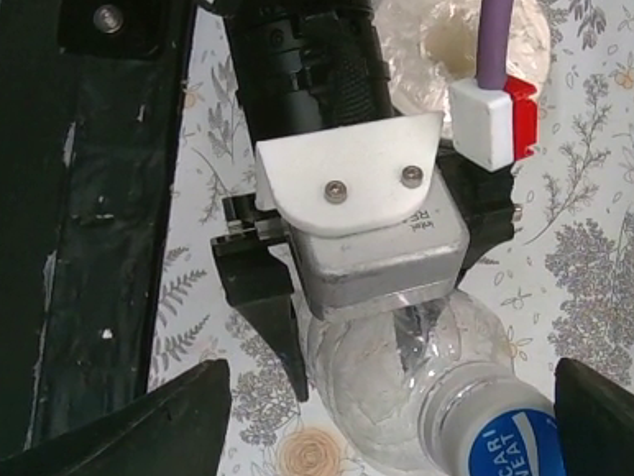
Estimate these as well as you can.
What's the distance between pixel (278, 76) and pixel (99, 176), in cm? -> roughly 25.3cm
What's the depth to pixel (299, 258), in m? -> roughly 0.163m
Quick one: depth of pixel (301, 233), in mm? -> roughly 161mm
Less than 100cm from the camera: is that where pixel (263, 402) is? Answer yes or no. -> yes
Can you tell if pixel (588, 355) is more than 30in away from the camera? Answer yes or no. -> no
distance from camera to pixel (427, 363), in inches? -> roughly 6.8in
